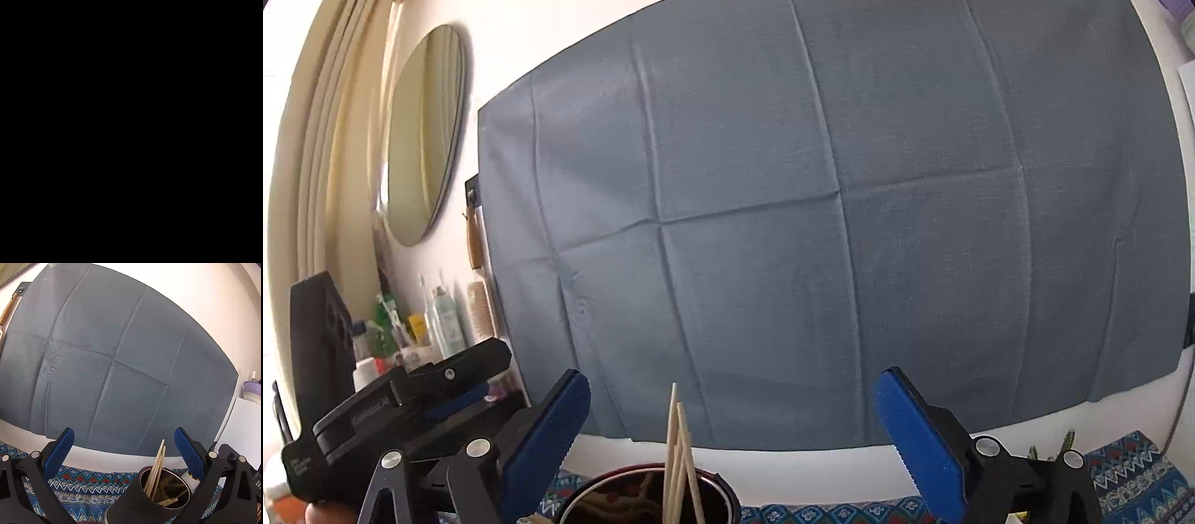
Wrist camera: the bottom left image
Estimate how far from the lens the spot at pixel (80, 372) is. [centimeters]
31.4 cm
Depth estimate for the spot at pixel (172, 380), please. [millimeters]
416 mm
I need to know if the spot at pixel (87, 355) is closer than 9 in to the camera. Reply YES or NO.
NO
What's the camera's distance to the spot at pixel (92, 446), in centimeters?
38.5 cm
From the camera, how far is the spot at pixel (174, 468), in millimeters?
551 mm
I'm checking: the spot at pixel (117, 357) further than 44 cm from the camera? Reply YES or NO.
NO
